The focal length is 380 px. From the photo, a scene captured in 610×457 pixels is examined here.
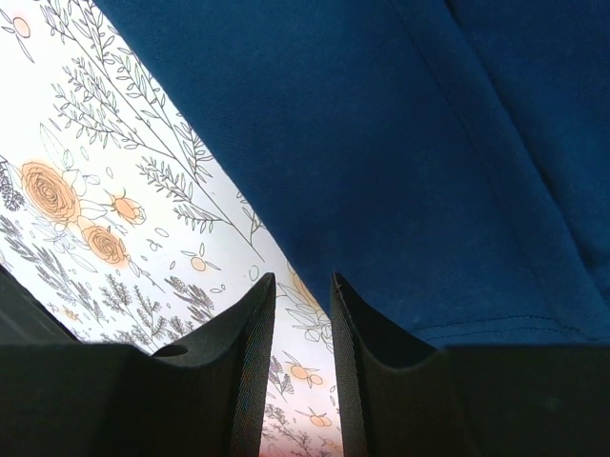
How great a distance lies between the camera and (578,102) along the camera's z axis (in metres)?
0.11

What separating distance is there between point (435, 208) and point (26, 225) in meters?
0.25

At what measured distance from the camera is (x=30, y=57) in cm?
16.8

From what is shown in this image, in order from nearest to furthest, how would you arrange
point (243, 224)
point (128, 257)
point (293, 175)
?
point (293, 175) < point (243, 224) < point (128, 257)

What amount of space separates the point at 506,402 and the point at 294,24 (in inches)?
4.92

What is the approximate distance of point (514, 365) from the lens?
1.29 inches

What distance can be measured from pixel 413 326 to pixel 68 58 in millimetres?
196

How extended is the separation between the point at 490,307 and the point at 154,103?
166 mm

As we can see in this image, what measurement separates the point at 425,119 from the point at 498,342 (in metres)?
0.10

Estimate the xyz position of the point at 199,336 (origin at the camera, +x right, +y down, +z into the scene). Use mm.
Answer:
(-24, 24, 85)

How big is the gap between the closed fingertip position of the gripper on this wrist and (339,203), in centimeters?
3.5

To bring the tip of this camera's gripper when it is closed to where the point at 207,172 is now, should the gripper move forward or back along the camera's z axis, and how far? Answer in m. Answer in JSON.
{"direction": "forward", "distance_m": 0.021}

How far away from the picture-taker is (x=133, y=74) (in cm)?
15.6

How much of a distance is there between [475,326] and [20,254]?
0.956ft

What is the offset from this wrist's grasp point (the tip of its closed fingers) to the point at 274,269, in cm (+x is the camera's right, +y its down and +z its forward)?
(-1.4, 0.0, 4.0)

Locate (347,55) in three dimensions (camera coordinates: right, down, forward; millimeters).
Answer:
(14, -58, 122)

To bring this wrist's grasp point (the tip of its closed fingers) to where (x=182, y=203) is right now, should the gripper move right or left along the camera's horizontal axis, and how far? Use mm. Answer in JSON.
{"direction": "left", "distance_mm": 59}

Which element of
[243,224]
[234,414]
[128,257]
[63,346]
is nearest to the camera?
[63,346]

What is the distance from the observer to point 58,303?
277 mm

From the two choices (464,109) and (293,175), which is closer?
(464,109)

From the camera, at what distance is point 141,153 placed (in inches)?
6.96

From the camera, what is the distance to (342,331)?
0.309ft

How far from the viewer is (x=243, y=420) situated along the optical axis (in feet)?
0.24

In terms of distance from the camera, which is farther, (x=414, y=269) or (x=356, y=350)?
(x=414, y=269)

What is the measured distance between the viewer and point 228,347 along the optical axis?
0.08 m

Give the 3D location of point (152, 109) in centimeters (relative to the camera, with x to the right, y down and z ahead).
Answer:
(-6.6, -5.4, 16.2)

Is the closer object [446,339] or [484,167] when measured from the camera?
[484,167]
